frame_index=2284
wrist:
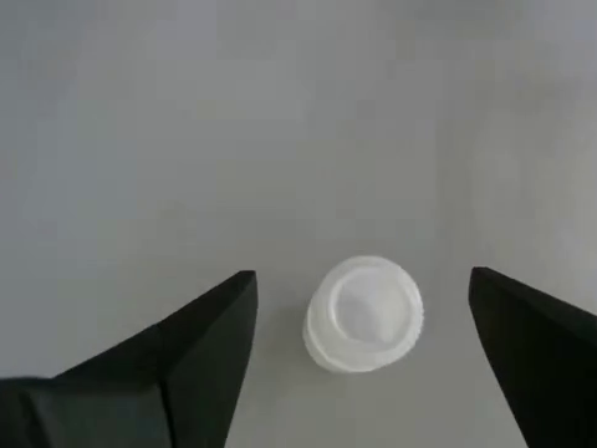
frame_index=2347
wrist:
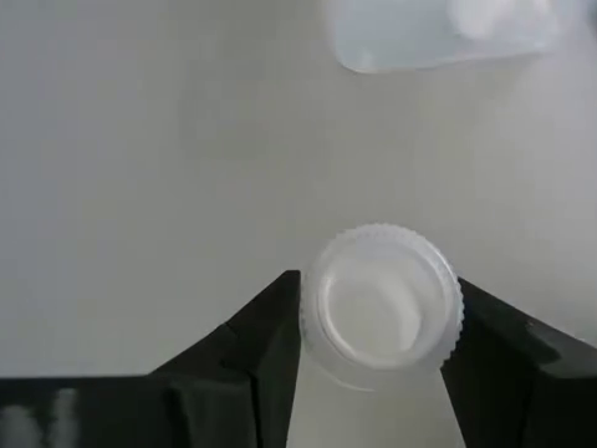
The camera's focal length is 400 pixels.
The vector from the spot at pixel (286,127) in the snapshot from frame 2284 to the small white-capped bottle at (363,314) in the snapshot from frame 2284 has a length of 108 millimeters.
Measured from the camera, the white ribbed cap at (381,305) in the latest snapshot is 68 millimeters away.
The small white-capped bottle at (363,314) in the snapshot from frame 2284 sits 102 millimeters from the camera.
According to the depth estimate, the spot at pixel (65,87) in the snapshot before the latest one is 186 millimeters from the camera.
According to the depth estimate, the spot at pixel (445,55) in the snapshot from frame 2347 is 279 millimeters from the camera.
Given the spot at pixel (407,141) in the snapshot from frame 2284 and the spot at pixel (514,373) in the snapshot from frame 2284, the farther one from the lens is the spot at pixel (407,141) in the snapshot from frame 2284.
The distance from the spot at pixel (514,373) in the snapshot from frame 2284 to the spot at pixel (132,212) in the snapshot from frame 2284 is 146 millimeters.
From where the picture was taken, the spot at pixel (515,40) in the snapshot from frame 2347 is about 283 millimeters away.
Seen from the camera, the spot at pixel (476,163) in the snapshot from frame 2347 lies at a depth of 263 millimeters.
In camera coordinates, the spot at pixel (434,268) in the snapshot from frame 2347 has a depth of 70 millimeters.
